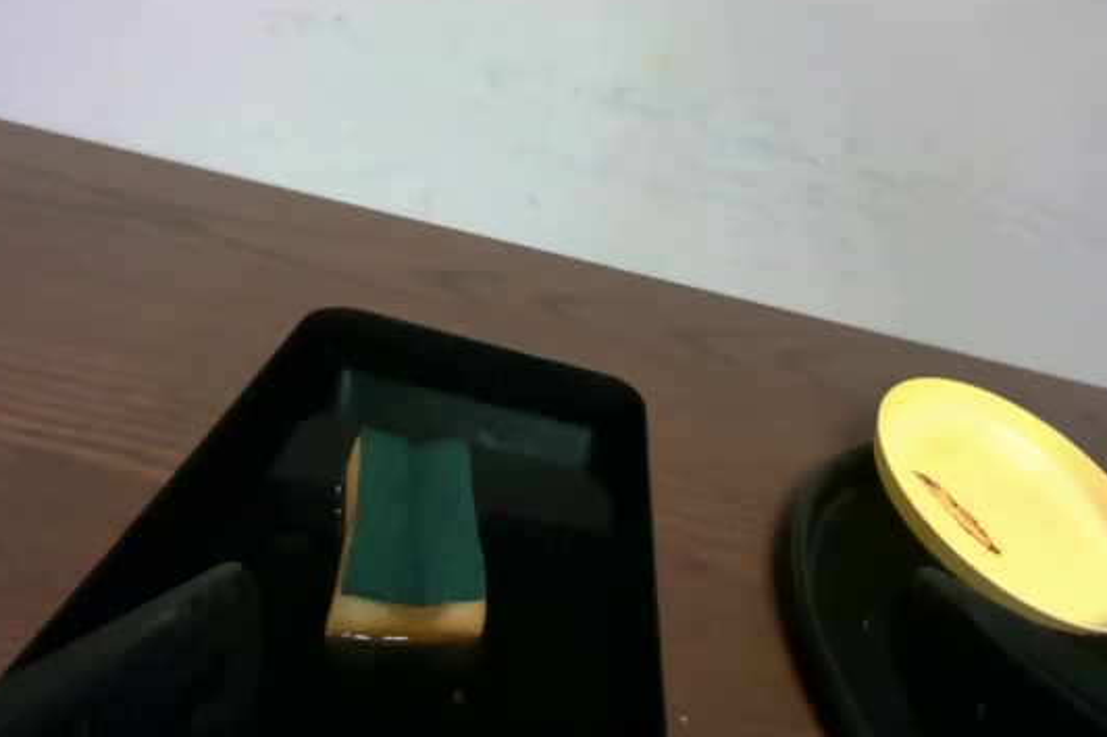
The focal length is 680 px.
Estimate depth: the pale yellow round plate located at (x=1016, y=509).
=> Approximately 42.2 cm.
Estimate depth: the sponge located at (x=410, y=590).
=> Approximately 24.1 cm.
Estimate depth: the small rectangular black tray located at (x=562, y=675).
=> Approximately 26.0 cm.
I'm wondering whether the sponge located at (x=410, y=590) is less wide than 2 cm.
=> No.
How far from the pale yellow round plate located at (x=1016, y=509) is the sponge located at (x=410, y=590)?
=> Approximately 38.1 cm.
